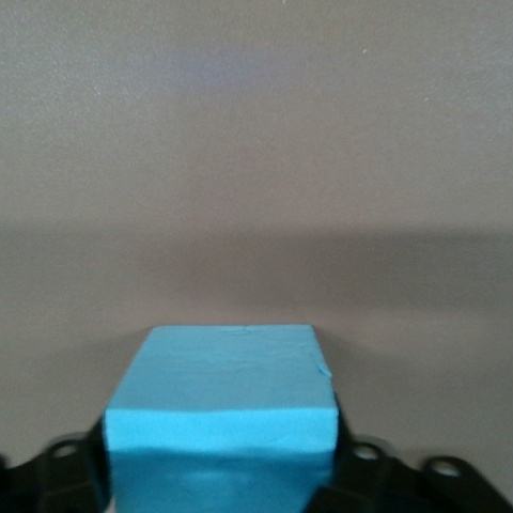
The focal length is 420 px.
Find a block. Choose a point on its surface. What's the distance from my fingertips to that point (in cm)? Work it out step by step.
Where the fingertips would meet: pixel (230, 408), depth ≈ 16.4 cm
Block: pixel (220, 416), depth ≈ 10.7 cm
Forward = object depth − fingertip depth = 10.7 − 16.4 = -5.7 cm
Right of the fingertips ≈ 0.1 cm
Down from the fingertips ≈ -1.9 cm
Distance = √(forward² + right² + down²) = √((-5.7)² + 0.1² + (-1.9)²) = 6.0 cm
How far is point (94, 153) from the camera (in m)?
0.150
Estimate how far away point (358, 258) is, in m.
0.156
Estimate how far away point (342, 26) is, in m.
0.140
